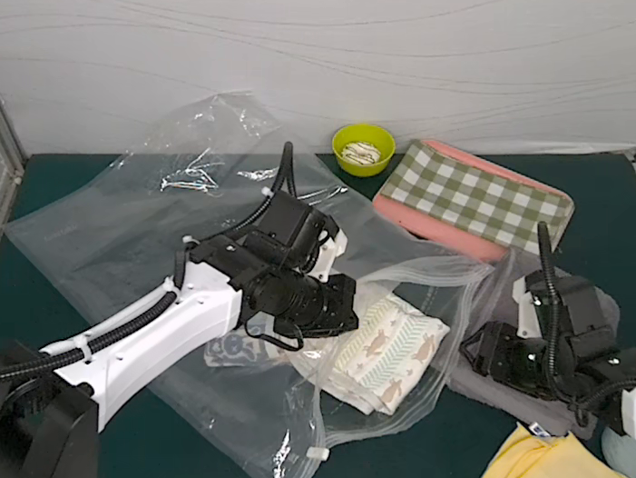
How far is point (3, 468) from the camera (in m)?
0.475
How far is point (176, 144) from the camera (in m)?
1.175
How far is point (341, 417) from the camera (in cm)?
91.3
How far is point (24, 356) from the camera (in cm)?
47.9
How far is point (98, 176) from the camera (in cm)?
117.8
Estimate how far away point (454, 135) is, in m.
1.244
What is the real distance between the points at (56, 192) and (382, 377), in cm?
66.6
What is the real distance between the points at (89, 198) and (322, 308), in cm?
57.9
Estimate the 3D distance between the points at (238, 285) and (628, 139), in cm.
97.1
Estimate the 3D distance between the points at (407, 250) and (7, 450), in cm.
69.2
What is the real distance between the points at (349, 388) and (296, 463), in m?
0.152
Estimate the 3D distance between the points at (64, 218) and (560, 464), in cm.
84.9
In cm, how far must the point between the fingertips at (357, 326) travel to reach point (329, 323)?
10.6
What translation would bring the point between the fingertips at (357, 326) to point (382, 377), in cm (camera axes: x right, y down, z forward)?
4.0, 8.0, 6.4
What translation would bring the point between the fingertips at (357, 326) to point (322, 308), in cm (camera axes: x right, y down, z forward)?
-4.6, -3.6, -9.3
